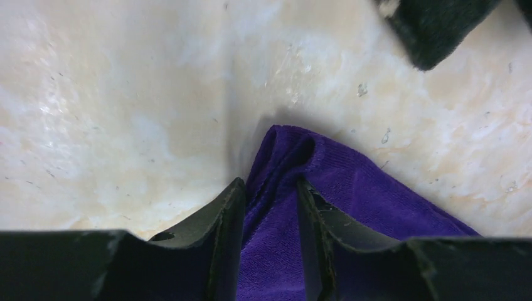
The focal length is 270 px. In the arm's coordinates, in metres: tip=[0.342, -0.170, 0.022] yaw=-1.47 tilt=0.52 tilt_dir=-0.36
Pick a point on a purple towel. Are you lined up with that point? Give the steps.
Purple towel: pixel (298, 153)
Where the gripper would land: (270, 185)
Error right in the image ≈ 0.014 m
Error up in the image ≈ 0.019 m
Image right, in the arm's axes = (cos(yaw), sin(yaw)) = (cos(-1.47), sin(-1.47)) = (0.101, -0.995)
Image up, in the arm's axes = (-sin(yaw), cos(yaw)) = (0.995, 0.101)
Move = error right × image right + error up × image up = 0.014 × (0.101, -0.995) + 0.019 × (0.995, 0.101) = (0.020, -0.012) m
Target = tip + move = (0.342, -0.170) + (0.020, -0.012) = (0.362, -0.182) m
Length of the move = √(0.020² + (-0.012)²) = 0.023 m
Lined up (within 0.02 m)? 0.023 ≥ 0.02, so no
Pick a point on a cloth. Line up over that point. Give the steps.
Cloth: pixel (431, 24)
Where the gripper would land: (270, 185)
Error right in the image ≈ 0.078 m
Error up in the image ≈ 0.081 m
Image right, in the arm's axes = (cos(yaw), sin(yaw)) = (cos(-1.47), sin(-1.47)) = (0.101, -0.995)
Image up, in the arm's axes = (-sin(yaw), cos(yaw)) = (0.995, 0.101)
Move = error right × image right + error up × image up = 0.078 × (0.101, -0.995) + 0.081 × (0.995, 0.101) = (0.088, -0.069) m
Target = tip + move = (0.342, -0.170) + (0.088, -0.069) = (0.430, -0.239) m
Length of the move = √(0.088² + (-0.069)²) = 0.112 m
Already lined up (within 0.02 m)? 0.112 ≥ 0.02, so no
